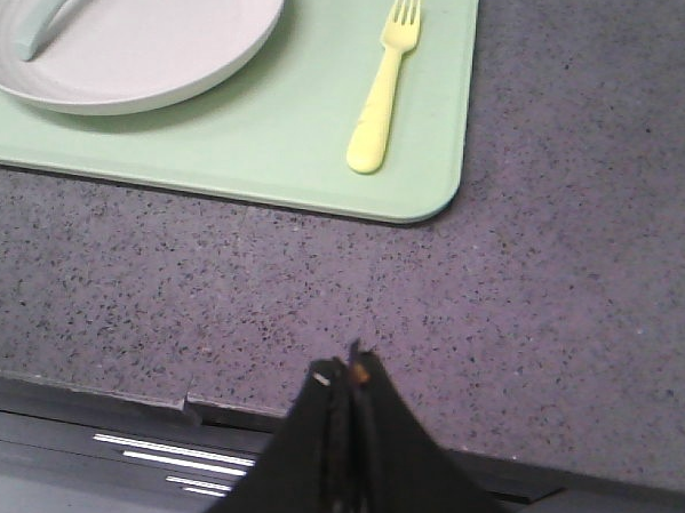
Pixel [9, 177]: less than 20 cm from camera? no
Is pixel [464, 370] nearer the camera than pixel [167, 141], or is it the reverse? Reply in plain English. When pixel [464, 370] and pixel [167, 141] are compared by distance to the camera, the closer is pixel [464, 370].
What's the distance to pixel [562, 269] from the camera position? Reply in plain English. Looking through the camera, pixel [562, 269] is about 31.3 cm away.
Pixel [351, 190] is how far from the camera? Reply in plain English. The camera's distance to pixel [351, 190] comes out to 33.7 cm.
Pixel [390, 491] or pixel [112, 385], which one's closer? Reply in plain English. Between pixel [112, 385] and pixel [390, 491], the one that comes first in depth is pixel [390, 491].
